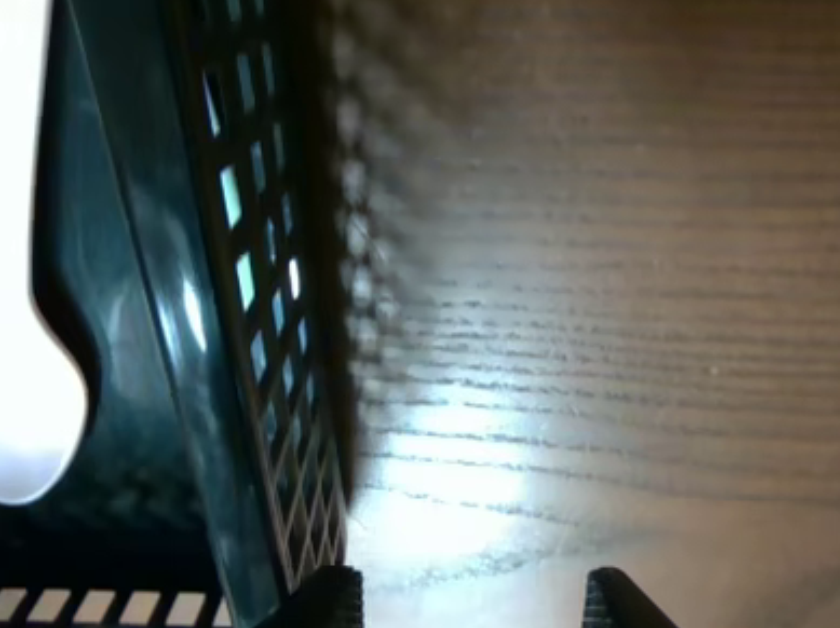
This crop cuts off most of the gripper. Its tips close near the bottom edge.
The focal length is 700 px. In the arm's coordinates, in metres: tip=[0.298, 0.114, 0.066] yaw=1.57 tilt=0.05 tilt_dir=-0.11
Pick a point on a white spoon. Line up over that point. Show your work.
White spoon: pixel (11, 385)
Going straight down, the gripper lands at: (472, 353)
Gap right in the picture ≈ -0.110 m
Gap up in the picture ≈ -0.007 m
Picture right, in the arm's axes = (cos(yaw), sin(yaw)) = (cos(1.57), sin(1.57)) = (0.001, 1.000)
Picture up, in the arm's axes = (-sin(yaw), cos(yaw)) = (-1.000, 0.001)
Move = gap right · picture right + gap up · picture up = -0.110 · (0.001, 1.000) + (-0.007) · (-1.000, 0.001) = (0.007, -0.110) m
Target = tip + move = (0.298, 0.114) + (0.007, -0.110) = (0.305, 0.004) m
Distance to move = √(0.007² + (-0.110)²) = 0.110 m
Lined up before the move (within 0.02 m)? 0.110 ≥ 0.02, so no
